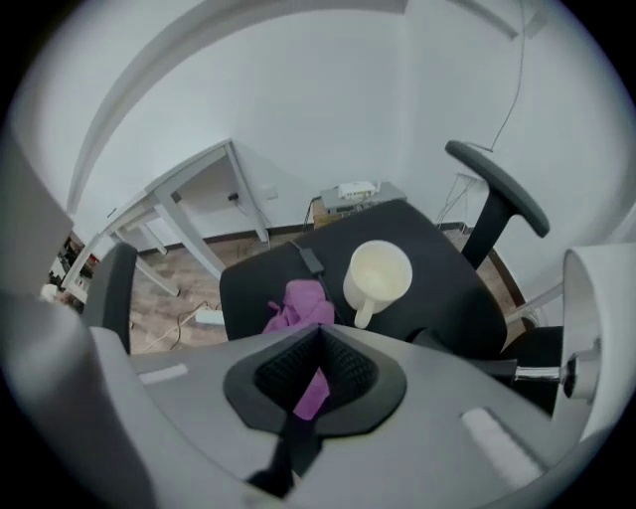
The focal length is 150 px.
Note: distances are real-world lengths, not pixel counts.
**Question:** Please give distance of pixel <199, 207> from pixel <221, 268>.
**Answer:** about 71.7 centimetres

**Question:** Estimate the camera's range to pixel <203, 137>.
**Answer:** about 60.7 centimetres

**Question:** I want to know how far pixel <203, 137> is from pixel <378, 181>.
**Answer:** about 108.4 centimetres

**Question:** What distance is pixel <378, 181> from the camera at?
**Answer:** about 84.5 centimetres

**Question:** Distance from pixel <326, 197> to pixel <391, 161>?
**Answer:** about 44.4 centimetres

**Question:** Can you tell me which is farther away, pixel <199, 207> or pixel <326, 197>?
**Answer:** pixel <199, 207>

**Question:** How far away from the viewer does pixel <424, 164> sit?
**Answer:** about 69.0 centimetres

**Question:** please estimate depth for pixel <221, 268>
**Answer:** about 61.4 centimetres

